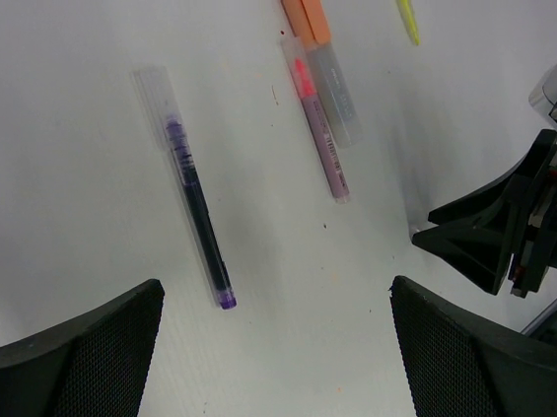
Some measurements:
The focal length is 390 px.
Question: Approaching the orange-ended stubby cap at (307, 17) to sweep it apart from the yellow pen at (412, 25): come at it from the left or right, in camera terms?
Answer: right

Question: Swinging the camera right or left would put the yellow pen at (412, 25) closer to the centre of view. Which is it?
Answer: right

